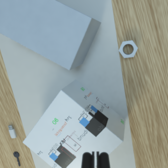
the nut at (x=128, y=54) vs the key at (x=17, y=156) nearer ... nut
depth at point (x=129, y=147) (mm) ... 395
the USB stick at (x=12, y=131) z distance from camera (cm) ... 47.3
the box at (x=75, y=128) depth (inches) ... 12.7
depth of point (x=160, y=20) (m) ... 0.310
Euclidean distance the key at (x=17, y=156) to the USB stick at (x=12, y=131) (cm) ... 8.5
